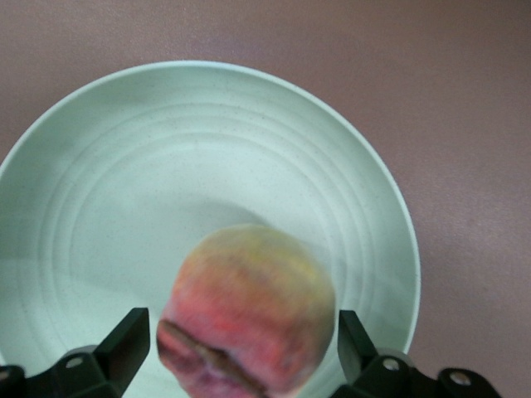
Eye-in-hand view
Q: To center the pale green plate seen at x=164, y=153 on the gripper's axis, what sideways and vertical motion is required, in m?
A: 0.046 meters left, 0.083 meters up
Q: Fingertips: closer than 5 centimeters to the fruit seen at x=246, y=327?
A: yes
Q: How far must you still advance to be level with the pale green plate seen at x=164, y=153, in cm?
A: approx. 2.3 centimeters
